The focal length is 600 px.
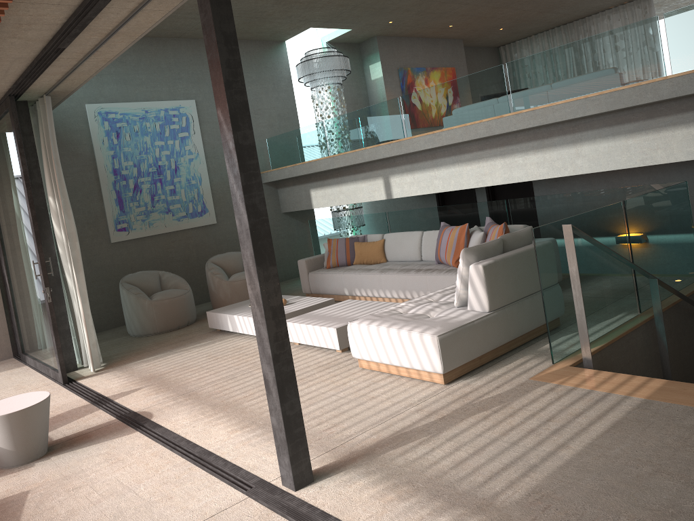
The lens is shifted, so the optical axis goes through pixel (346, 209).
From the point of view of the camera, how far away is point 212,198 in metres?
9.89

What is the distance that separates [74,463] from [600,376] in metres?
3.51

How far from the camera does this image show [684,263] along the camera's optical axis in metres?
5.75

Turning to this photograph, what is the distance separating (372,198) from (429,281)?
256cm

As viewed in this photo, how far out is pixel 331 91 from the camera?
1129 cm

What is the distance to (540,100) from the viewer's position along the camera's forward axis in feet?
21.0

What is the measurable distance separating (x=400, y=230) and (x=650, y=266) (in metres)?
4.34

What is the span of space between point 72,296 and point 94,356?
701 mm

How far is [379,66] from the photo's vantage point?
39.0 ft

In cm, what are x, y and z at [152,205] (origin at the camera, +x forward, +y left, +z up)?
(921, 300, 8)

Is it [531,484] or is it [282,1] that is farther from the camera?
[282,1]

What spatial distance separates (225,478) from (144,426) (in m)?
1.35

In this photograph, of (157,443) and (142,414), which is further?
(142,414)

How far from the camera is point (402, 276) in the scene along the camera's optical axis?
6820 millimetres

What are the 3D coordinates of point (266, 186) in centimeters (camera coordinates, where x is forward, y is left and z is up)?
(1057, 142, 42)

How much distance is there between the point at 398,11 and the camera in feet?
33.9

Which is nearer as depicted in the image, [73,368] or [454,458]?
[454,458]

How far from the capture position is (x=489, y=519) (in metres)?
2.53

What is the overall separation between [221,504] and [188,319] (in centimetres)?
509

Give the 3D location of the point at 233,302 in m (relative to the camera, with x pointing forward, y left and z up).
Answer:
(8.39, 1.59, -1.29)

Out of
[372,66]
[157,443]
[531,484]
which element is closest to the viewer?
[531,484]

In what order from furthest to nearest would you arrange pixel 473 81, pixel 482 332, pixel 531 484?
pixel 473 81
pixel 482 332
pixel 531 484

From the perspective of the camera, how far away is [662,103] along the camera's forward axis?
555 cm
